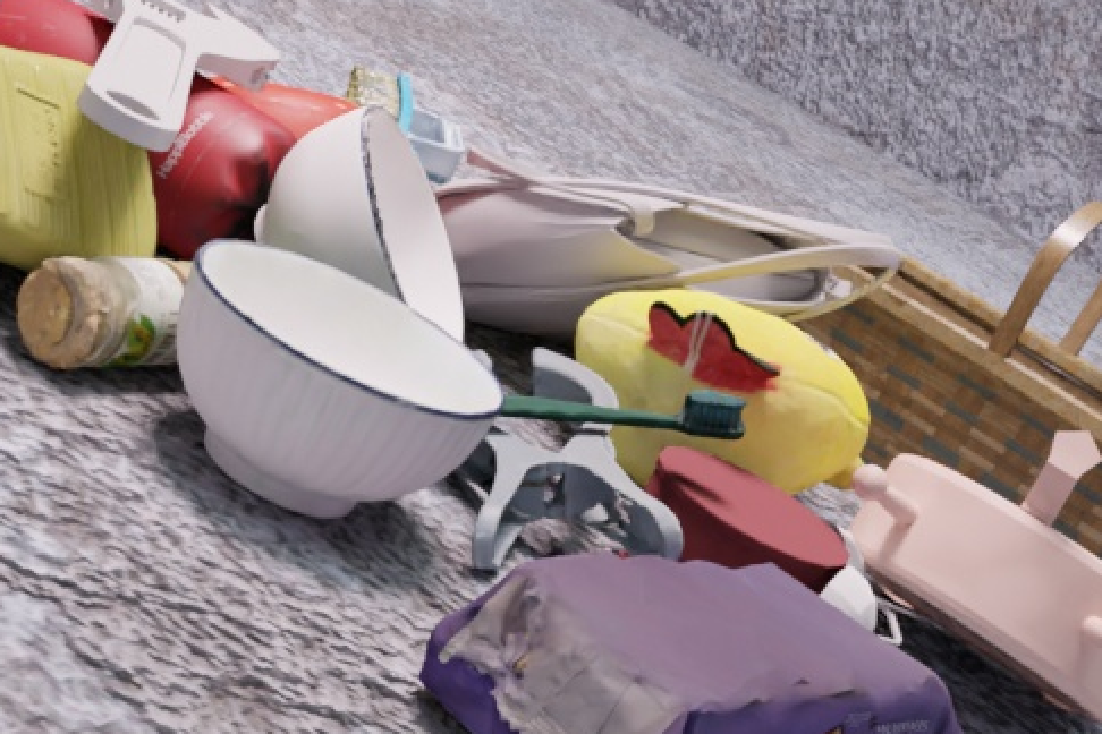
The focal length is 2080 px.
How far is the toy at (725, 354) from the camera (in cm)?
93.6
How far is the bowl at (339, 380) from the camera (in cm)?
72.2
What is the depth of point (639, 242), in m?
0.96
